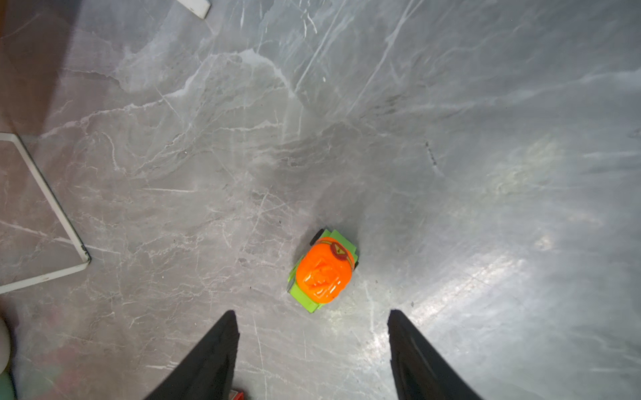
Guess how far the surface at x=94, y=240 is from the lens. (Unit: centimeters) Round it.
approximately 25cm

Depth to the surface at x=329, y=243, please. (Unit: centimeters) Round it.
approximately 13cm

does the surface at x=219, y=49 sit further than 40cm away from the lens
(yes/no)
no

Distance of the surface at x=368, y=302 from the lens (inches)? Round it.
approximately 6in

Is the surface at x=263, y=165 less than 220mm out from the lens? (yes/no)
yes

